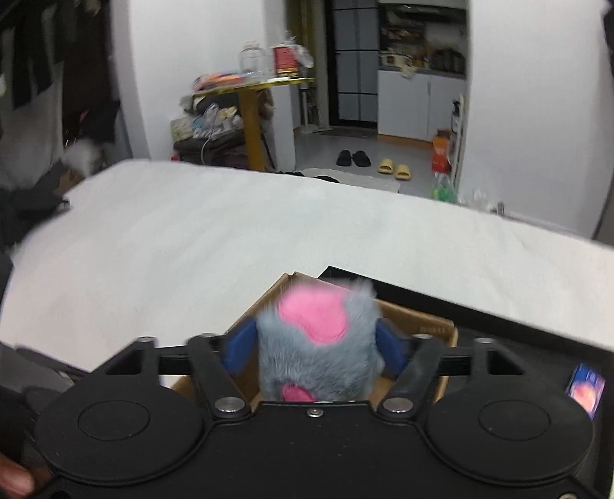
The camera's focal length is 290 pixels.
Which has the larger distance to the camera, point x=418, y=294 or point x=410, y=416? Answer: Point x=418, y=294.
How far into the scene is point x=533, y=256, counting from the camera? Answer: 0.373 meters.
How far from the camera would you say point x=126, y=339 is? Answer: 0.286 meters.
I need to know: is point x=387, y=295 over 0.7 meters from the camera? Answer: No.
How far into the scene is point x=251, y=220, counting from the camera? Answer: 0.508 meters.
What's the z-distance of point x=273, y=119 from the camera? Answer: 1.492 meters.
